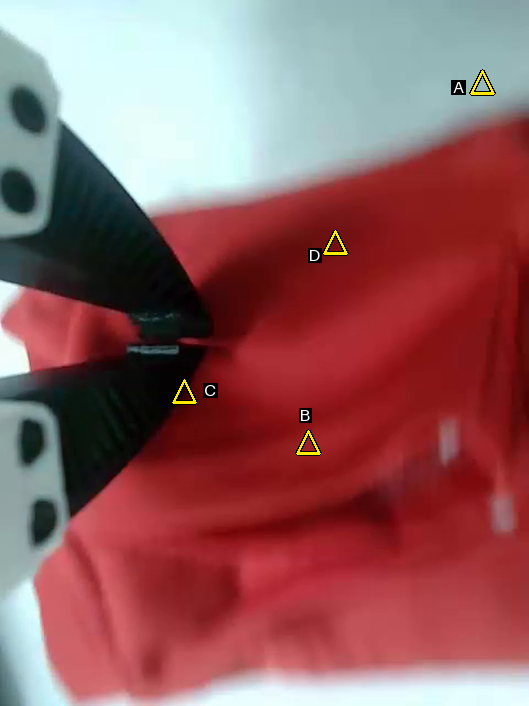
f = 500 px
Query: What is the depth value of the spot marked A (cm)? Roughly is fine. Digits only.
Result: 11
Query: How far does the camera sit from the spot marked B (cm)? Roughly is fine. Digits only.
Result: 12
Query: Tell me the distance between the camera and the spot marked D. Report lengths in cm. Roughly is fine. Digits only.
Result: 12
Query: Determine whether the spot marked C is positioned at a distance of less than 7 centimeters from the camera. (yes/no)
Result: No
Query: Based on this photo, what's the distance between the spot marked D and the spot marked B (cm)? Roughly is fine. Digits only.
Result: 5
